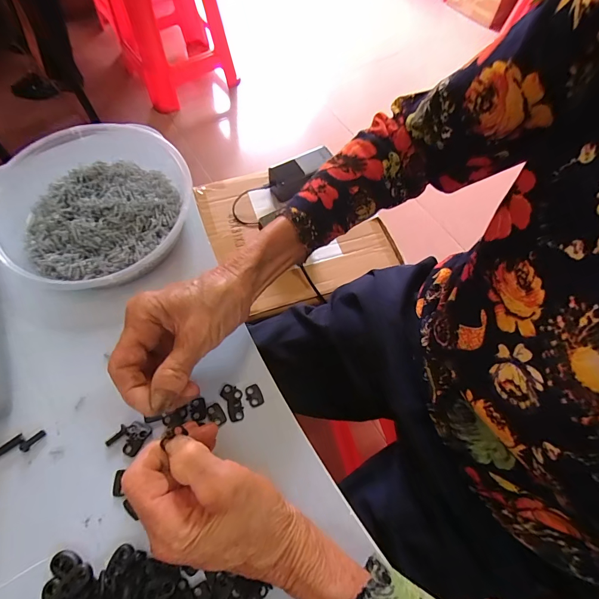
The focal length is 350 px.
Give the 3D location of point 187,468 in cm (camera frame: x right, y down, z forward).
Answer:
(-6.5, 9.8, 20.5)

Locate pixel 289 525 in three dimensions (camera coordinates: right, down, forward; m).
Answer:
(-0.006, 0.137, 0.213)

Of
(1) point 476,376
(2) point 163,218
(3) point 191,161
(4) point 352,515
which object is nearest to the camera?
(4) point 352,515

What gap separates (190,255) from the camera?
1.167 ft

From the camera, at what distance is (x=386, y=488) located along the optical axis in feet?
1.403

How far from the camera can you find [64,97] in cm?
134.3

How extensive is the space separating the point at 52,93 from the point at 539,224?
5.448 feet

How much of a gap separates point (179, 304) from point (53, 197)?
0.688ft

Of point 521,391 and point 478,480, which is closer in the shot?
point 521,391

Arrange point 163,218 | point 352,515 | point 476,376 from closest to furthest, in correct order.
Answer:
1. point 352,515
2. point 476,376
3. point 163,218

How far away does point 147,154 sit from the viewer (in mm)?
383

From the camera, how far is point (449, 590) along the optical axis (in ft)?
1.194

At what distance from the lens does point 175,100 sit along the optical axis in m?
1.506

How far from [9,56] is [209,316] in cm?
163.5

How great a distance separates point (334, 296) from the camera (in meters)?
0.518

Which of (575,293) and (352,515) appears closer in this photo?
(575,293)

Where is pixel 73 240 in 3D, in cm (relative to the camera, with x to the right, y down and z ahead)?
(-21.6, -5.6, 33.7)

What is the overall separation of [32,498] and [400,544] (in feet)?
1.147

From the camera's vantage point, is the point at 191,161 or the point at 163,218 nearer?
the point at 163,218

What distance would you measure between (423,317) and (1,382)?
419 mm

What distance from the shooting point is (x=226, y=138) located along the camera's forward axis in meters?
1.643

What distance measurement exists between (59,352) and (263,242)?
21.1 cm

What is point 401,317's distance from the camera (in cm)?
46.5
